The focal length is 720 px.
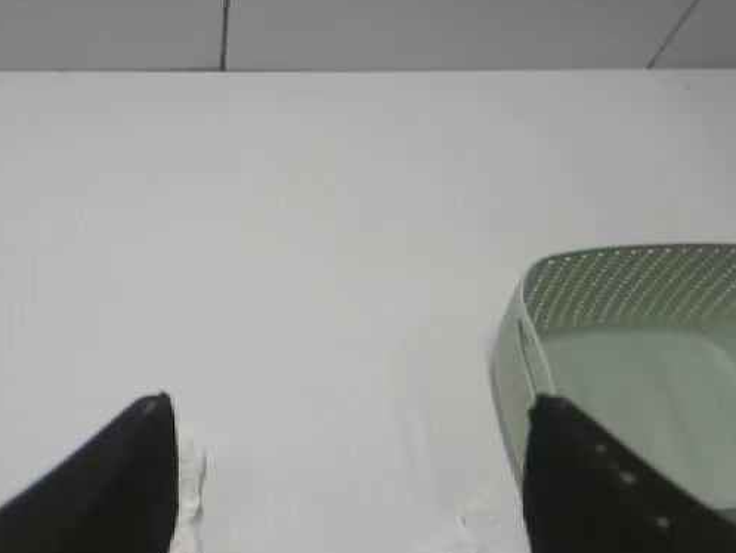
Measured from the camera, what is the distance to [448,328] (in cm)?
48.9

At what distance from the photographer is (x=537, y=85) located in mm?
627

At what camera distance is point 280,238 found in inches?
19.62

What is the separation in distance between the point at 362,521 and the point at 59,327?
21.4 centimetres

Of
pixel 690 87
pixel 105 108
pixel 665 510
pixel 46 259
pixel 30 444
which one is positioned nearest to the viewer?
pixel 665 510

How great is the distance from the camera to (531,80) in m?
0.63

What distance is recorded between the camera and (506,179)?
56.6cm

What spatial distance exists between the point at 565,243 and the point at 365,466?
232 millimetres

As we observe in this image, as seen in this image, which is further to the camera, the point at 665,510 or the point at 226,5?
the point at 226,5

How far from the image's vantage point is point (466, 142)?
57.8 cm

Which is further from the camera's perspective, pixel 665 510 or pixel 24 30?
pixel 24 30

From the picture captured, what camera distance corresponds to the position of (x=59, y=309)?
0.44 meters

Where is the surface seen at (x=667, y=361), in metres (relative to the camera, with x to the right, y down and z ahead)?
(0.204, 0.058, 0.508)

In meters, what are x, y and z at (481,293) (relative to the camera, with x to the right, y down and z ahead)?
(0.079, 0.012, 0.508)

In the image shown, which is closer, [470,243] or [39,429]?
[39,429]

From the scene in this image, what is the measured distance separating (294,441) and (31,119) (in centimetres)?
29.6

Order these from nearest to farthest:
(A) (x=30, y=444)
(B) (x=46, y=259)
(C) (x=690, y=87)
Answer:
(A) (x=30, y=444) < (B) (x=46, y=259) < (C) (x=690, y=87)

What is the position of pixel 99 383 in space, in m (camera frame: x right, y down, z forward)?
(-0.158, 0.063, 0.424)

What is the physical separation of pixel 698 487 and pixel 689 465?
0.01 metres

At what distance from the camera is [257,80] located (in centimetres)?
56.7

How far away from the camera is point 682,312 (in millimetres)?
510

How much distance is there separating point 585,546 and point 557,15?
2.026 ft

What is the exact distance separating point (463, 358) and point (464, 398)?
1.09 inches
